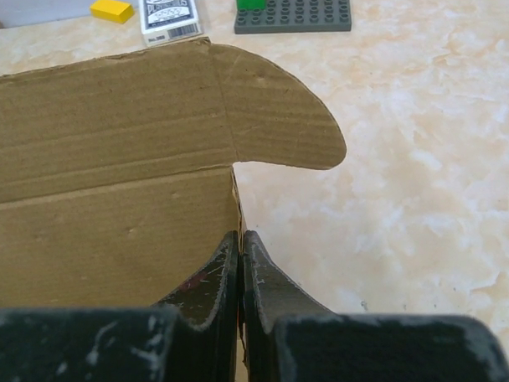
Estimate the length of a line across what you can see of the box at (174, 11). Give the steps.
Real size: about 6.4 cm
Opposite edges: (141, 20), (195, 6)
Size in pixels = sqrt((195 - 141)^2 + (20 - 6)^2) = 56 px
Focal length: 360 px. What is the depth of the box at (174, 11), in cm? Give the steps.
Distance = focal length * real size / size in pixels = 360 * 6.4 / 56 = 41.1 cm
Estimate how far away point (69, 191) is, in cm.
13.8
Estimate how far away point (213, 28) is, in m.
0.42
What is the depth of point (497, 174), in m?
0.28
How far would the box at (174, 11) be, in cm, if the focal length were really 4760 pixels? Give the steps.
Distance = focal length * real size / size in pixels = 4760 * 6.4 / 56 = 544.0 cm
